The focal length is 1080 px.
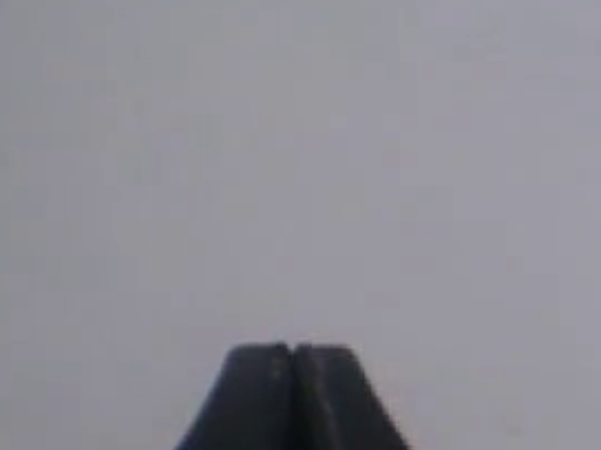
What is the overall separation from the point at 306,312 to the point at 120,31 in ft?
0.673

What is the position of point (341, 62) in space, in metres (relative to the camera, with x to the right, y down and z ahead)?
(0.025, -0.098, 0.652)

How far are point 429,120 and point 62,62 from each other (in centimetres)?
22.4

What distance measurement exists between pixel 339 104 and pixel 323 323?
13.5cm

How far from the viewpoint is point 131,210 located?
2.169ft

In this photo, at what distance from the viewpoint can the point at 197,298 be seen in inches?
26.44

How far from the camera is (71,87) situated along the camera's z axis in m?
0.647

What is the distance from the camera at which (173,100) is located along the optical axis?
25.64 inches

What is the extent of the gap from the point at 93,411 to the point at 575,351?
299 millimetres

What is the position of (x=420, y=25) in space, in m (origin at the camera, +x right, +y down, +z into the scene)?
(0.073, -0.121, 0.650)

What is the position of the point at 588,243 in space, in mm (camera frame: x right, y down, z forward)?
(178, 11, 676)

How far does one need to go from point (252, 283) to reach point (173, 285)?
49 mm

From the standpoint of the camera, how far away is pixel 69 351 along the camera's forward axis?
2.208ft

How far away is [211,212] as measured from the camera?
663 mm

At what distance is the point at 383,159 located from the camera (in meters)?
0.663

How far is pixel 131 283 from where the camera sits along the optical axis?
66.8cm

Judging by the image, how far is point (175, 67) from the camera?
648 mm

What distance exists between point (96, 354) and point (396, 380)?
18.6 centimetres
